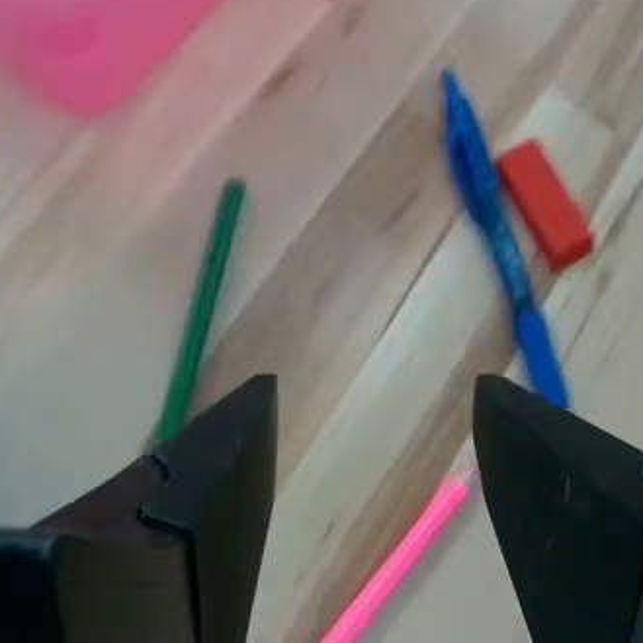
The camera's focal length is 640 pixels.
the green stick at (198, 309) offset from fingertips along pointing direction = 98 mm
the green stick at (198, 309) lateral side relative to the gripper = left
